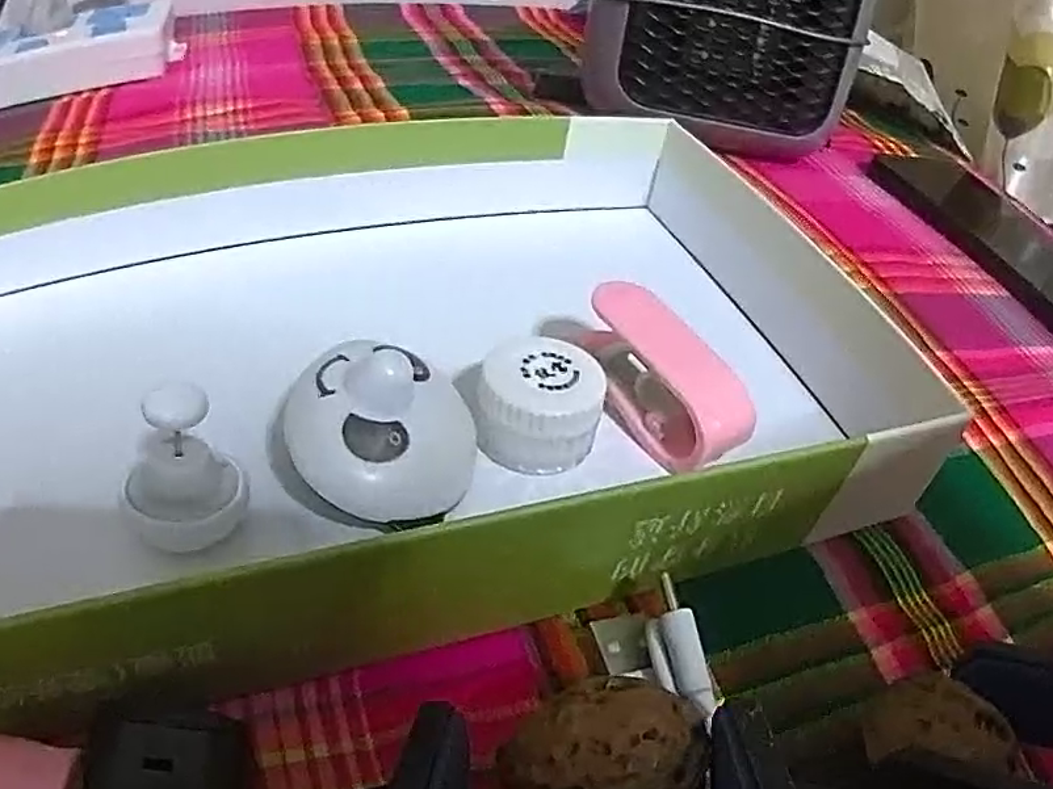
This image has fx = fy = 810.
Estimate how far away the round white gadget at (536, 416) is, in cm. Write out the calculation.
Actual size ≈ 3.1 cm
Edge pixels: (525, 472), (552, 338)
Size in the image = √((552 − 525)² + (472 − 338)²) = 137 px
Distance = focal length × actual size ÷ size in the image = 810 × 3.1 ÷ 137 = 18.3 cm
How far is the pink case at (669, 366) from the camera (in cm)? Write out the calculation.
Actual size ≈ 2.7 cm
Edge pixels: (616, 418), (699, 338)
Size in the image = √((699 − 616)² + (418 − 338)²) = 115 px
Distance = focal length × actual size ÷ size in the image = 810 × 2.7 ÷ 115 = 19.0 cm
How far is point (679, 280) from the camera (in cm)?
24.1
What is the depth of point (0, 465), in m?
0.149
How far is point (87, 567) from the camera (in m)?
0.138
